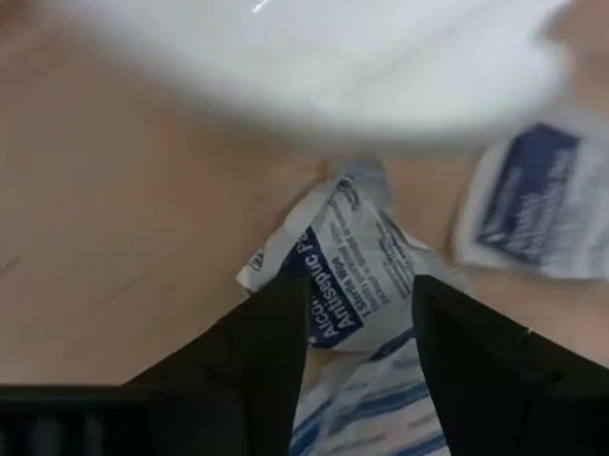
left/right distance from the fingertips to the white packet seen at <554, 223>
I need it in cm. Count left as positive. -5.2
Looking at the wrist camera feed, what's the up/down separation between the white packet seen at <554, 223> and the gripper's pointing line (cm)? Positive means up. +1.4
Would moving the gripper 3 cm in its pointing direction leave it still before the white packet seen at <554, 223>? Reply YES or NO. NO
